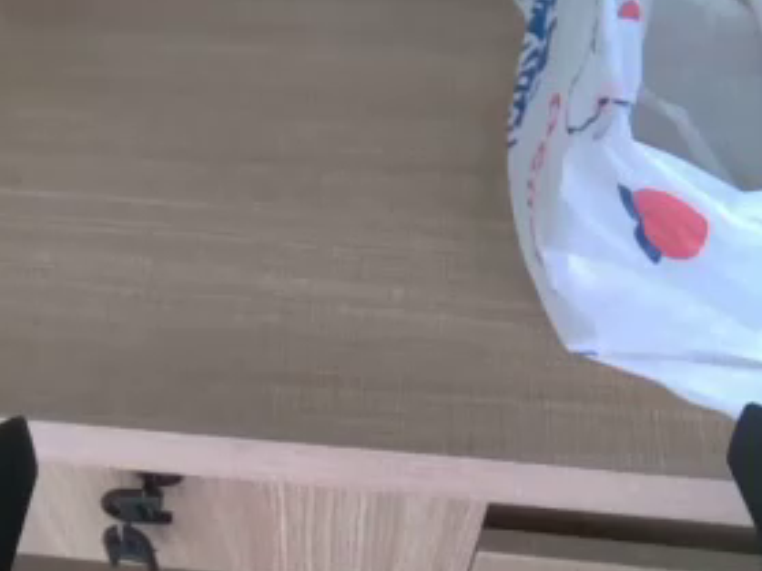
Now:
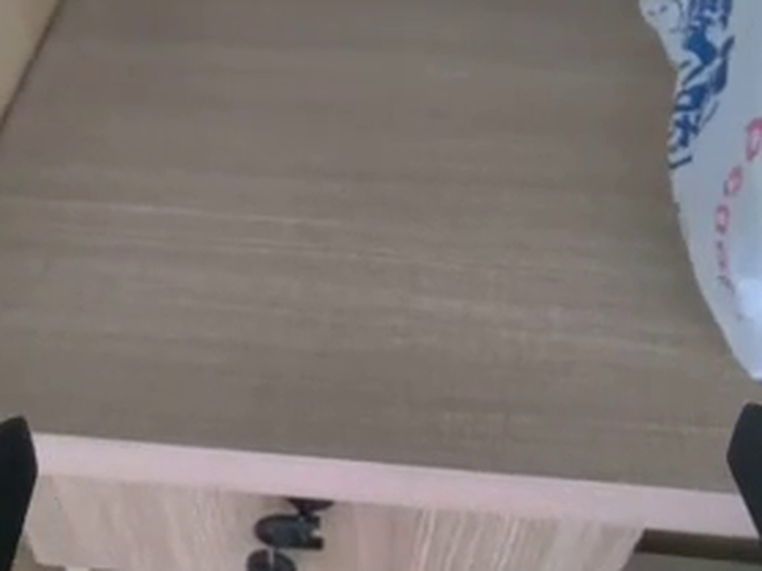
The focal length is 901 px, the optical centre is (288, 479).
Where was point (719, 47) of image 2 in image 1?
[548, 28]
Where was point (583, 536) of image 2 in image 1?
[431, 511]
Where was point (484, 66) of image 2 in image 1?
[359, 53]
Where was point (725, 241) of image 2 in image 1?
[533, 215]
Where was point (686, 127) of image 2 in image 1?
[521, 106]
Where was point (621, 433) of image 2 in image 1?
[447, 405]
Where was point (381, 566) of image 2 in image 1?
[244, 543]
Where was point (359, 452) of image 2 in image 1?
[187, 424]
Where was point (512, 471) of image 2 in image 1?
[334, 442]
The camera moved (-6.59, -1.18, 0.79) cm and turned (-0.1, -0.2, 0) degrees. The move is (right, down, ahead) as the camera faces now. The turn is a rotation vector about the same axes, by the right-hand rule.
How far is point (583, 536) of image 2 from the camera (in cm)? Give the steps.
Match in image 1: (431, 511)
Lens distortion: small
Without the rotation = (431, 511) rotated by (0.1, 0.2, 0) degrees = (434, 509)
Shift in x = 434 - 583 = -149 px
Pixels from centre = 434 - 288 = 146 px
Depth = (focal length * move right - pixels from centre * move ahead) / shift = (901 * (-6.59) - 146 * 0.79) / (-149) = (-5937.59 - 115.34) / (-149) = -6052.93 / (-149) = 40.6 cm
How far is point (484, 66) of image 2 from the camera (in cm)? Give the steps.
Match in image 1: (359, 53)
Lens distortion: small
Without the rotation = (359, 53) rotated by (0.1, 0.2, 0) degrees = (362, 51)
Shift in x = 362 - 484 = -122 px
Pixels from centre = 362 - 288 = 74 px
Depth = (focal length * move right - pixels from centre * move ahead) / shift = (901 * (-6.59) - 74 * 0.79) / (-122) = (-5937.59 - 58.46) / (-122) = -5996.05 / (-122) = 49.1 cm
